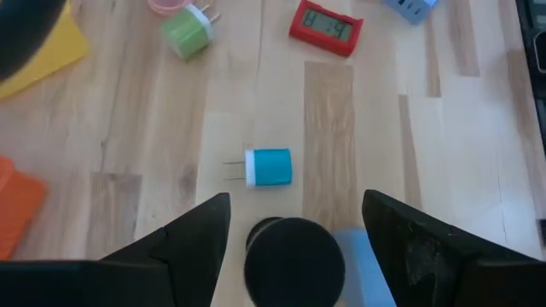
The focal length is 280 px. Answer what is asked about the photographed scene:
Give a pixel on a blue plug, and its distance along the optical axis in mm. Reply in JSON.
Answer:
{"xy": [269, 167], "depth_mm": 204}

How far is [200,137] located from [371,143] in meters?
0.149

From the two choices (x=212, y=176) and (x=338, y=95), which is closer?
(x=212, y=176)

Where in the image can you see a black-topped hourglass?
(293, 262)

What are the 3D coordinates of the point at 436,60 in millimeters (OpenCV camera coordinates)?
(160, -94, 271)

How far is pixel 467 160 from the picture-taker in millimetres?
249

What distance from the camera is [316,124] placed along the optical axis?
9.62 inches

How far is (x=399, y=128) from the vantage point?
0.823ft

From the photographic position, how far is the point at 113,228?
21.1cm

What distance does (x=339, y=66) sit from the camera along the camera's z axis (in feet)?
0.852

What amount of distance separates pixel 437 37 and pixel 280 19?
16.0cm

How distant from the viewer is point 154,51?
247 mm

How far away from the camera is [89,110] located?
0.753 feet

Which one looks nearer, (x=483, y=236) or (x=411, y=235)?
(x=411, y=235)

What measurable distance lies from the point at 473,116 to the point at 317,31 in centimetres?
16.8

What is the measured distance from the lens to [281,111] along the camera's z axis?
0.245m

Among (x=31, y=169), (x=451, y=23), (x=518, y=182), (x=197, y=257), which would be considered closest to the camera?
(x=197, y=257)

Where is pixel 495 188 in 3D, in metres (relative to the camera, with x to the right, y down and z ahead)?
(0.198, 0.028, 0.246)
